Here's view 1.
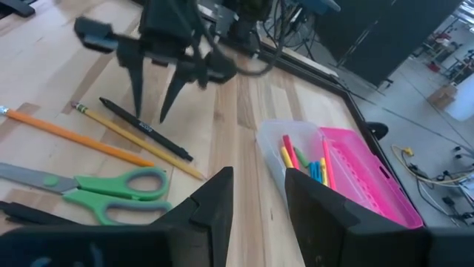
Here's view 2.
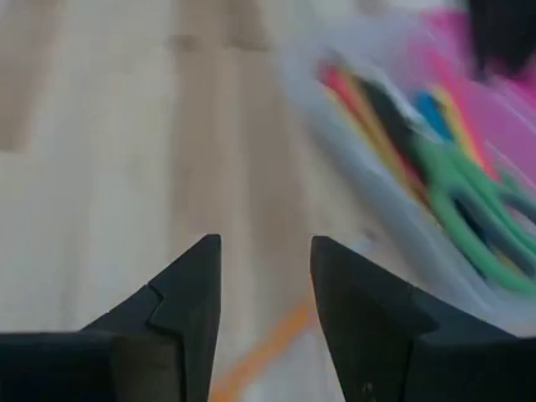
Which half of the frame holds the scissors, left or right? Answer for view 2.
right

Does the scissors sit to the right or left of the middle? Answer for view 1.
left

